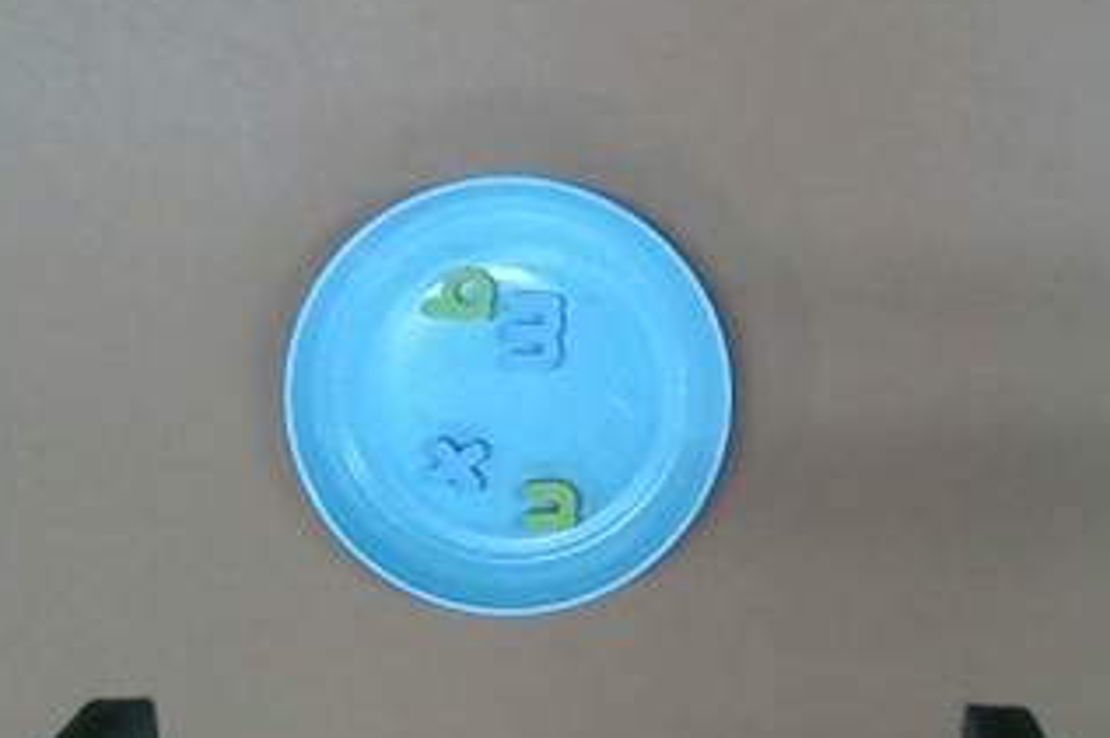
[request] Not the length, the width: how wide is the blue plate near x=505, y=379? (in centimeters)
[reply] around 20.0 cm
